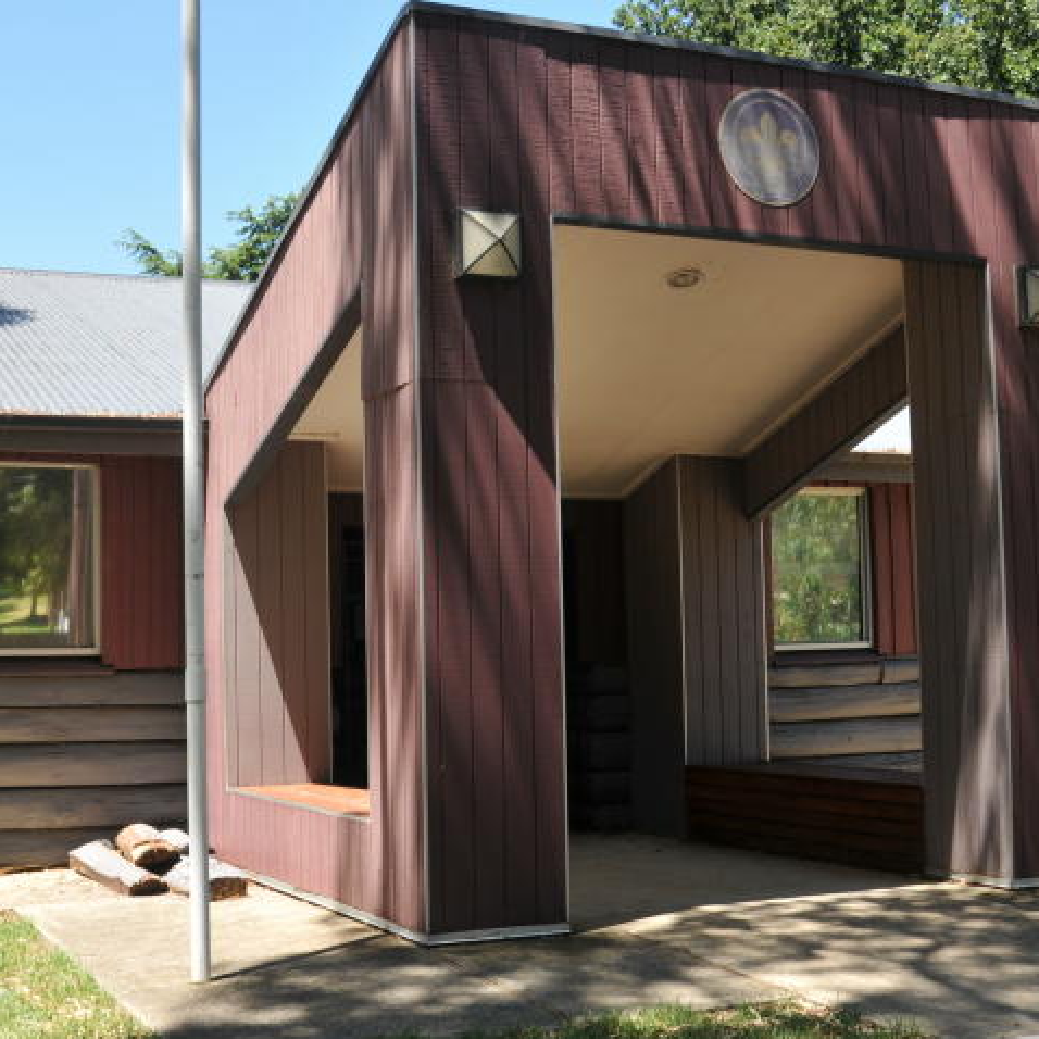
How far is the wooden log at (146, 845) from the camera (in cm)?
826.6
